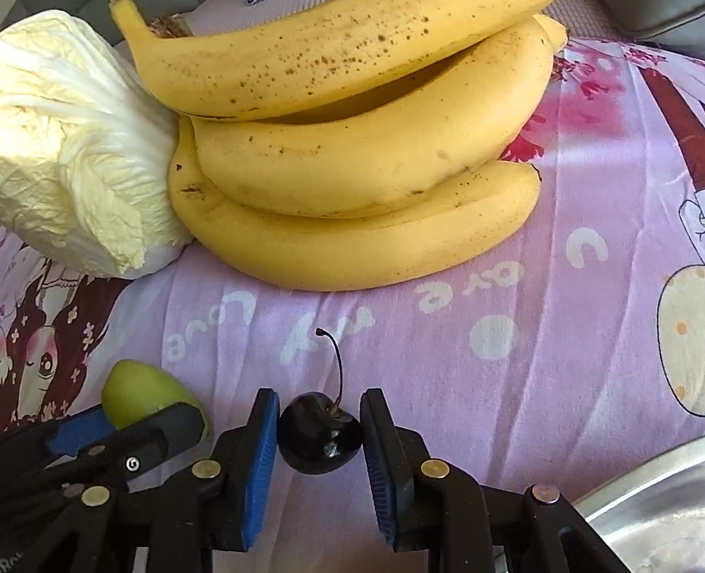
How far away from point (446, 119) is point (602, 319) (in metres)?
0.095

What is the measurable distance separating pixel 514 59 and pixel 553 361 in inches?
4.49

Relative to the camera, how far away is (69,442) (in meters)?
0.127

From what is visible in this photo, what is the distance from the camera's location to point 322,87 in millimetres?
114

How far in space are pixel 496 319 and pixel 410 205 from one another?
5.5cm

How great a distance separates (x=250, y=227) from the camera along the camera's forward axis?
154 mm

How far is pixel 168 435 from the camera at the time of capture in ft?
0.405

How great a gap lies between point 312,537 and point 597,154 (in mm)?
224

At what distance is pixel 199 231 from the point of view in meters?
0.160

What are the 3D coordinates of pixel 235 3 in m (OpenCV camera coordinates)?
(-0.165, -0.439, 0.426)

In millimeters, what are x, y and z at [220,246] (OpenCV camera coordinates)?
(-60, -19, 161)

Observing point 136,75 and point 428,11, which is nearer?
point 428,11

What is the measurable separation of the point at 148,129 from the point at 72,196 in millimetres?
52

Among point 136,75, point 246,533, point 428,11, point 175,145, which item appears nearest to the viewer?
point 246,533

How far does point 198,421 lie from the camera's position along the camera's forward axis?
0.451 ft

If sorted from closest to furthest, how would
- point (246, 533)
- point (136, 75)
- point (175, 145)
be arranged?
point (246, 533), point (136, 75), point (175, 145)

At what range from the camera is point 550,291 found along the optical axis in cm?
13.6

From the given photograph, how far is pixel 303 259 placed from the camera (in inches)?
6.06

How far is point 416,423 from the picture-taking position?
13.0 centimetres

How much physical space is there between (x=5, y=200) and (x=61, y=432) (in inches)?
4.34

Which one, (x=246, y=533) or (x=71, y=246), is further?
(x=71, y=246)

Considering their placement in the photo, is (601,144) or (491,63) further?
(601,144)

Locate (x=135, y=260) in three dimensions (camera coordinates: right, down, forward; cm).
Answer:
(-8.8, -1.1, 13.3)
